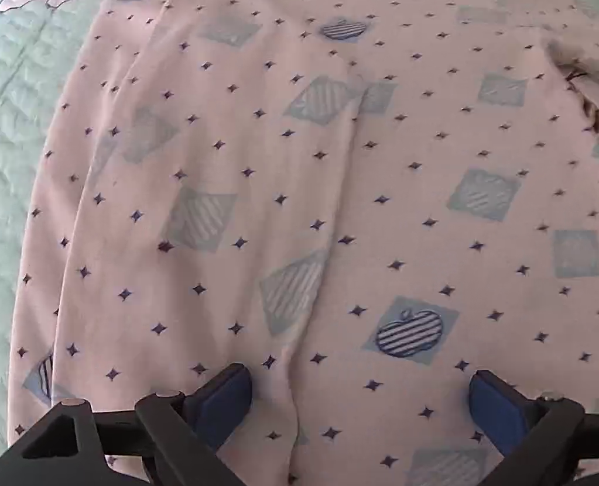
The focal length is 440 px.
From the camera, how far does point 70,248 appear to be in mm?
167

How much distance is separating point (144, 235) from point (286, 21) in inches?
5.68

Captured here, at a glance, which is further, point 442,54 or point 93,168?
point 442,54

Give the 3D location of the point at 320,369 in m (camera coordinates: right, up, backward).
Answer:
(0.007, -0.043, -0.143)

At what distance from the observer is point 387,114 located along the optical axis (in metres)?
0.195

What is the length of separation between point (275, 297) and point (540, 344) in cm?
10.2

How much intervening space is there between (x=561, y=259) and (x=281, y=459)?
13.6 centimetres

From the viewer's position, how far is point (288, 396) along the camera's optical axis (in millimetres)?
139

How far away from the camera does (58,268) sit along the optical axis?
0.535 ft

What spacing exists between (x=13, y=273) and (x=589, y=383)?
0.805 ft

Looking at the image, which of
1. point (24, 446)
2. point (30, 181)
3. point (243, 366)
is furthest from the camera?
point (30, 181)

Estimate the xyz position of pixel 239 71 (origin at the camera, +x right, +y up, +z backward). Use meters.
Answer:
(-0.032, 0.087, -0.209)

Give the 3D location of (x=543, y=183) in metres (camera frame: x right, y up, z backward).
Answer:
(0.110, 0.029, -0.176)

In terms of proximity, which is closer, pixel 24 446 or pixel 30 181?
pixel 24 446

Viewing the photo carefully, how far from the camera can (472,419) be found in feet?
0.433

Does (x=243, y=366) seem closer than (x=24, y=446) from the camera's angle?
No

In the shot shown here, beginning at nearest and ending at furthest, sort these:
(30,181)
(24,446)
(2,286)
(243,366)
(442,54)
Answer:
(24,446) < (243,366) < (2,286) < (30,181) < (442,54)

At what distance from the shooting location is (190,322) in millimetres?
152

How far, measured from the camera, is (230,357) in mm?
146

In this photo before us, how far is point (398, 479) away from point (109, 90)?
0.224 m

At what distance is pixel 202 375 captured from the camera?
5.64 inches

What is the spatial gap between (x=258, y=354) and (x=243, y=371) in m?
0.012

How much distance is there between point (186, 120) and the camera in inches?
7.68
